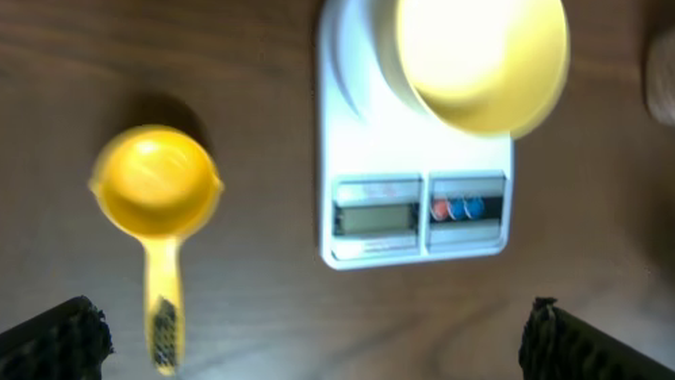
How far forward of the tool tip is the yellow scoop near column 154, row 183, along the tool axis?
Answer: Roughly 172 mm ahead of the tips.
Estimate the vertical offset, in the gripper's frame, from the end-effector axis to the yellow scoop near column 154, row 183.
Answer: It's 53 mm down in the gripper's frame.
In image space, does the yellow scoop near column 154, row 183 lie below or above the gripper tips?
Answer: The yellow scoop near column 154, row 183 appears above the gripper tips in the frame.
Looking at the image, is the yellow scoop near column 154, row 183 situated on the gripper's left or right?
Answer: The answer is left.
